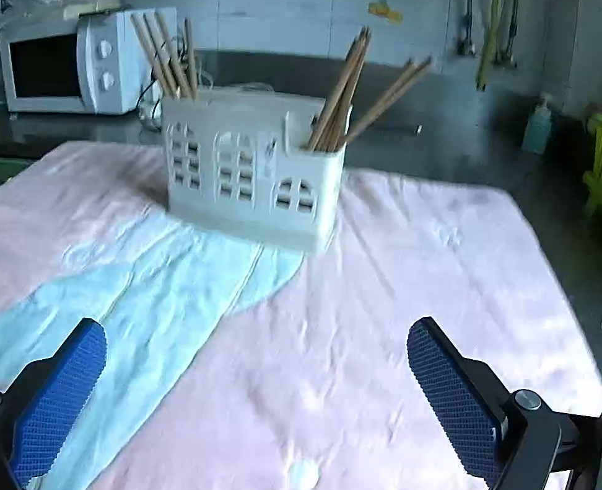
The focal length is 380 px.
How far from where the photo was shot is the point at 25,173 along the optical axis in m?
0.49

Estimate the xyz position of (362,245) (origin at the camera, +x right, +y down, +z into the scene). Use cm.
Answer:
(6.7, 0.1, 41.5)

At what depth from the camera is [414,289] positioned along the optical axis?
1.185 feet

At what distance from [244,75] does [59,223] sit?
0.80 m

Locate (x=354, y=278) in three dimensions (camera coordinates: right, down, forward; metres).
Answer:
(0.053, 0.033, 0.371)

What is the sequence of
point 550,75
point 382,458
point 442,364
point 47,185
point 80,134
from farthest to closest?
point 550,75 > point 80,134 > point 47,185 > point 382,458 > point 442,364

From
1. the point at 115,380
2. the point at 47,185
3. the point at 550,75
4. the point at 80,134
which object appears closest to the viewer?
the point at 115,380

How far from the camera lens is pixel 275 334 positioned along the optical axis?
11.92 inches

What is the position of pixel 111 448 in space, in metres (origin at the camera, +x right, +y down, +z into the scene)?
(-0.117, 0.136, 0.200)

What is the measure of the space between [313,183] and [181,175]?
0.484 feet

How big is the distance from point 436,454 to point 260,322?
175 mm

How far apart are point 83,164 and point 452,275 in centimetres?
55.0

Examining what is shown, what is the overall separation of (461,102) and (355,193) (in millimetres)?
697

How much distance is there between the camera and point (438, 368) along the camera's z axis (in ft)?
0.31

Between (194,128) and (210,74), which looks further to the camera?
(210,74)

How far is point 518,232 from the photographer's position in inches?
18.46

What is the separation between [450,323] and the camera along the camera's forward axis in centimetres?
32.6

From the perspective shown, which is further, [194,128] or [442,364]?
[194,128]

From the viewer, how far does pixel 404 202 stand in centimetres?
50.8

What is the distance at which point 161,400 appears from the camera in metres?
0.24

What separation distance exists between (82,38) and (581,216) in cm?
109.6

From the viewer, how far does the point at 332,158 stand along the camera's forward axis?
341 mm

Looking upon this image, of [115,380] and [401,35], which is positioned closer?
[115,380]
